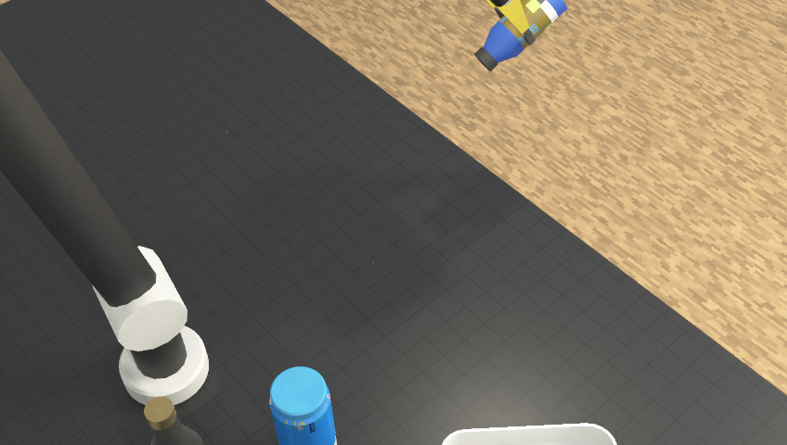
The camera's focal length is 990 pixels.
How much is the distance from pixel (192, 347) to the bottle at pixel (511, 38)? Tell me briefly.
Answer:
About 0.57 m apart.
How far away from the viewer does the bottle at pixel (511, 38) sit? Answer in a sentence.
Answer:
Its depth is about 1.20 m.
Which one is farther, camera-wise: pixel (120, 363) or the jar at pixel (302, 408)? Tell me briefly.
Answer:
pixel (120, 363)
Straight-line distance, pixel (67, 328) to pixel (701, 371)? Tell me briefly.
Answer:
0.86 m
